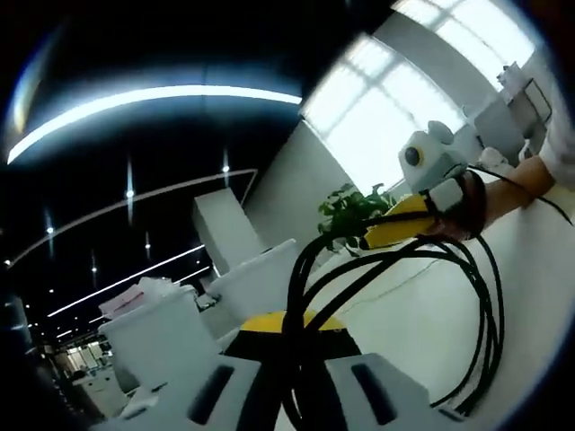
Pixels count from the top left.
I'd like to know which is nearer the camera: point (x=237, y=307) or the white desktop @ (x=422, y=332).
white desktop @ (x=422, y=332)
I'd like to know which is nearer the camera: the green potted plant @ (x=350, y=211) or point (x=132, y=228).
green potted plant @ (x=350, y=211)
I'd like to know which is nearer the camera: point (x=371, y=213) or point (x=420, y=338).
point (x=420, y=338)
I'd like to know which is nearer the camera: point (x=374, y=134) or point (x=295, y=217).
point (x=374, y=134)
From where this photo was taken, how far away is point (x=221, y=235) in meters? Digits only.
2.89
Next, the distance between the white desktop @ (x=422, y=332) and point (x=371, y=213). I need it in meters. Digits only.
0.70
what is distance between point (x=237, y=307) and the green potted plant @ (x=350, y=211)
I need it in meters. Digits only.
0.62
